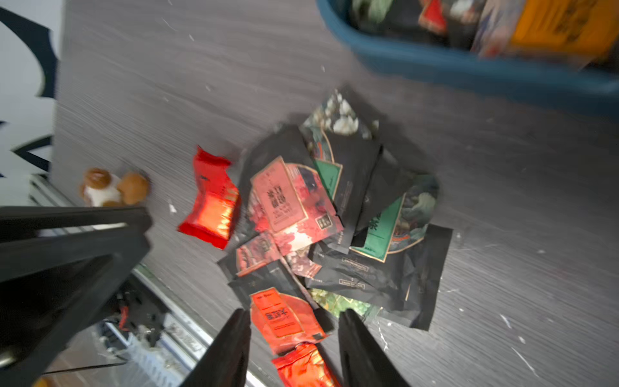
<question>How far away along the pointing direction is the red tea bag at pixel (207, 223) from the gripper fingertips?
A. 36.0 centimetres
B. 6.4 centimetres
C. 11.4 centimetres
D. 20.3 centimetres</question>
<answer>C</answer>
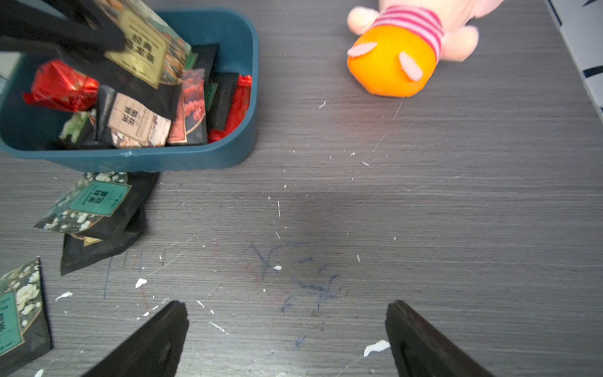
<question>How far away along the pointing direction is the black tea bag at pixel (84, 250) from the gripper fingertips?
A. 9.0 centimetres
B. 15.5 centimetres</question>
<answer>A</answer>
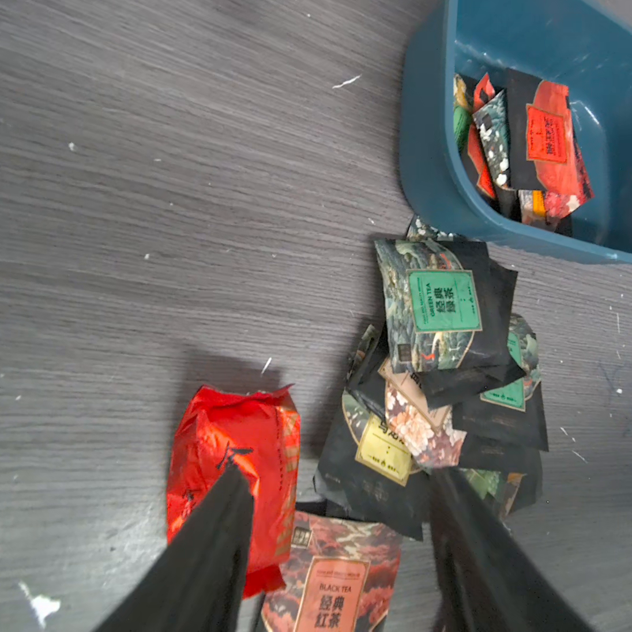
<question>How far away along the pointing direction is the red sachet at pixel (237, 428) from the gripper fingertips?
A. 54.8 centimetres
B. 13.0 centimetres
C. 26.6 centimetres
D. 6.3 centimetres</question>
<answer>D</answer>
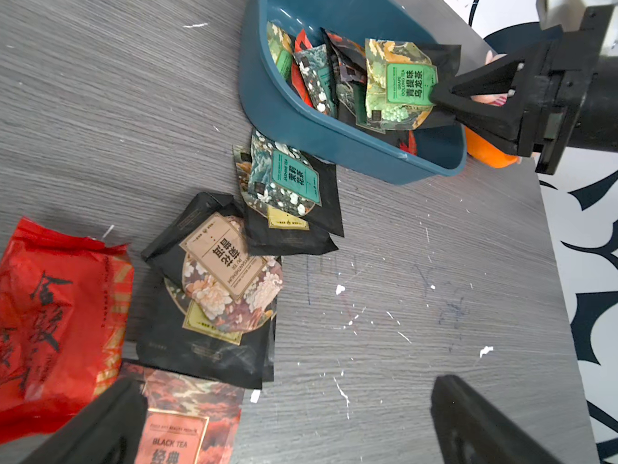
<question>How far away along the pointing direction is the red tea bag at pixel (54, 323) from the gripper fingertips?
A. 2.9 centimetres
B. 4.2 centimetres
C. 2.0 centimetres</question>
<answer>B</answer>
